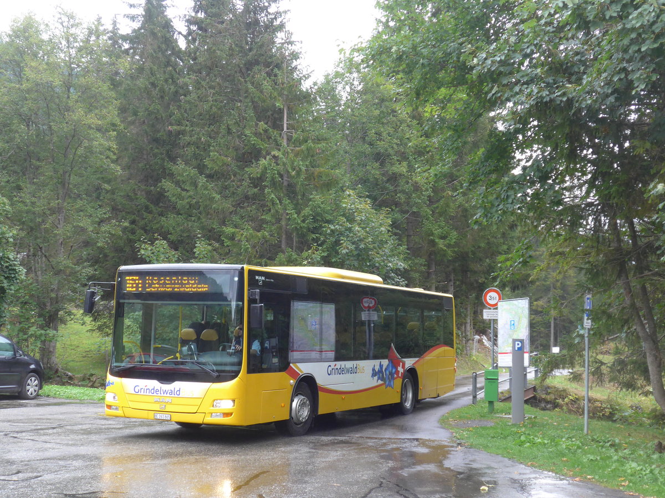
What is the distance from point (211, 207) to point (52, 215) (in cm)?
669

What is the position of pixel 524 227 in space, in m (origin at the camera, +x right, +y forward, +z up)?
(4.15, 14.20, 0.46)

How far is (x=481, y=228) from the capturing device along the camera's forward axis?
3616 cm

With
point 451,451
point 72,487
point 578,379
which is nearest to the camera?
point 72,487

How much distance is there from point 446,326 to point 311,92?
14815mm

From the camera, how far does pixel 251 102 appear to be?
3041 centimetres

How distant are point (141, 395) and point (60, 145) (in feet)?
68.9

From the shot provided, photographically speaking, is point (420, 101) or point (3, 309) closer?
point (420, 101)

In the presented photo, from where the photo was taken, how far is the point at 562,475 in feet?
27.4

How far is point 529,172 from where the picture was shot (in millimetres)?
12109

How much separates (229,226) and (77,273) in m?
6.52

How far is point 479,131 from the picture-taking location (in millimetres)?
27906

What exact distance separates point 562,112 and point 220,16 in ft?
84.2

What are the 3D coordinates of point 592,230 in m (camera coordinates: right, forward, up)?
(5.27, 13.33, 0.38)

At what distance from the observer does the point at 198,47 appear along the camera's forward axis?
109ft

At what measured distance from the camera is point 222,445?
10.5 m

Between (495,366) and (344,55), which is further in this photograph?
(495,366)

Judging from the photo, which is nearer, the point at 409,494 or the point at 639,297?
the point at 409,494

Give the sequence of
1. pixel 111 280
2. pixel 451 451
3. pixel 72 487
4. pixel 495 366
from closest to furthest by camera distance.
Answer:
pixel 72 487 → pixel 451 451 → pixel 495 366 → pixel 111 280

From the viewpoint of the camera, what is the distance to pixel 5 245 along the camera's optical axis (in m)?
21.0

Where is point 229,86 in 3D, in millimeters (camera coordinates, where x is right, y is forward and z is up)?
(-4993, 31781, 7858)

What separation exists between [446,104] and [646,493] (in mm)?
11219

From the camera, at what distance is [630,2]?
29.2 ft
